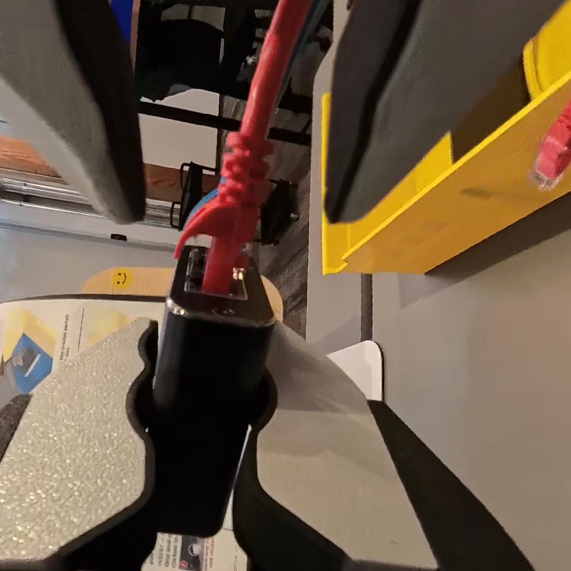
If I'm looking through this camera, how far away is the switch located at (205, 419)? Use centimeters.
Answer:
8.7cm.
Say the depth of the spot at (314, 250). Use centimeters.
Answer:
73.2cm.
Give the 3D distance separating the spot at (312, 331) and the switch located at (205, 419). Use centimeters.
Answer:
60.0cm.
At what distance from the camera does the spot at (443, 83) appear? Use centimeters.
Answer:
5.5cm.
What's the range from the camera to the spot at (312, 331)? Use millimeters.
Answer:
683mm.
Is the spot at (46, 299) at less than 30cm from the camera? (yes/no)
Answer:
No.
